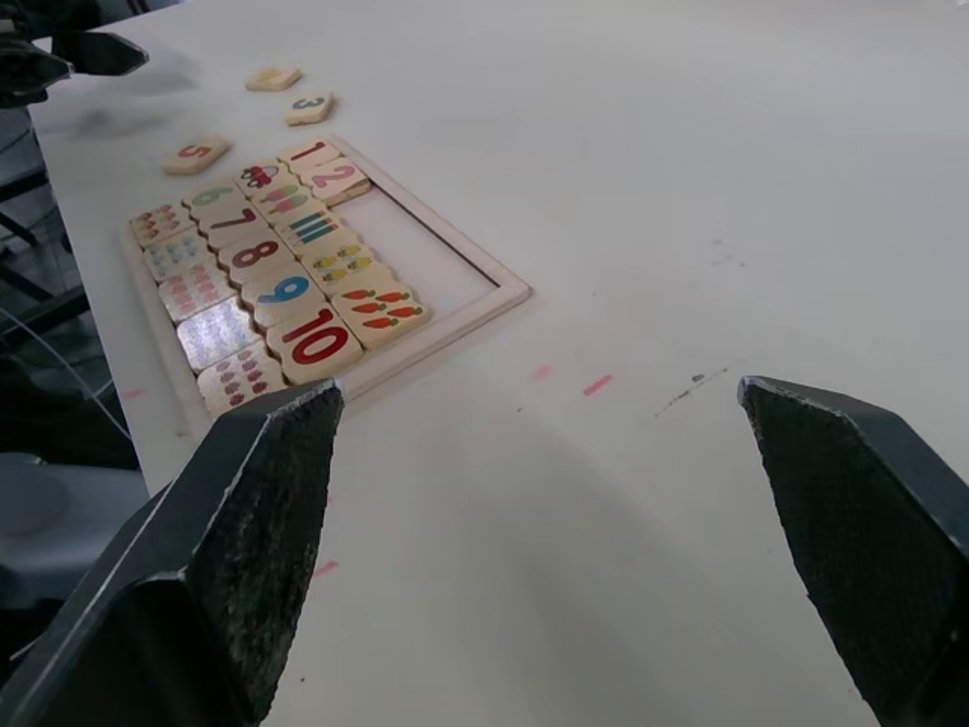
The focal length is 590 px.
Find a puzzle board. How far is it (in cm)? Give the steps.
Pixel: (348, 287)
Endpoints: (154, 334), (449, 224)
Size in pixels = sqrt((449 - 154)**2 + (334 - 224)**2) = 315 px
True size ~ 13.3 cm
Distance from the camera = focal length * true size / size in pixels = 590 * 13.3 / 315 = 24.9 cm
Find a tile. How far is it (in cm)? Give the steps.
Pixel: (314, 347)
Endpoints: (282, 360), (346, 329)
Size in pixels = sqrt((346 - 282)**2 + (360 - 329)**2) = 71 px
True size ~ 2.6 cm
Distance from the camera = focal length * true size / size in pixels = 590 * 2.6 / 71 = 21.6 cm
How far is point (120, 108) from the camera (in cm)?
44.5
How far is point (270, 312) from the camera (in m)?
0.235
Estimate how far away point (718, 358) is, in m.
0.189
